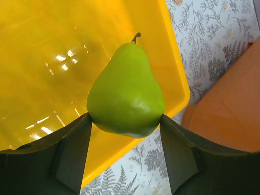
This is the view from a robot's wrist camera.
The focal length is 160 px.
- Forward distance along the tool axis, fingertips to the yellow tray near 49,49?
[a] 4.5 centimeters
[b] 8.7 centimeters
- [b]
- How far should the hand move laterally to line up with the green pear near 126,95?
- right: 0.1 centimeters
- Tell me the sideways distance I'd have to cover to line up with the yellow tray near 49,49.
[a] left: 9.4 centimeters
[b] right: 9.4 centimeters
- [a]
